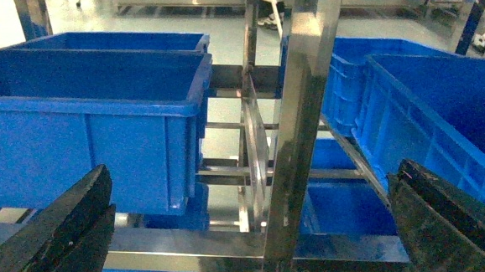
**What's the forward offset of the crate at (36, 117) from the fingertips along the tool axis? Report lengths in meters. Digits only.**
0.277

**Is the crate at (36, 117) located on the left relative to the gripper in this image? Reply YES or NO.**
YES

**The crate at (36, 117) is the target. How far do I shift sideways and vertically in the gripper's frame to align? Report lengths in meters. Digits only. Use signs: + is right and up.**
(-0.240, -0.161)

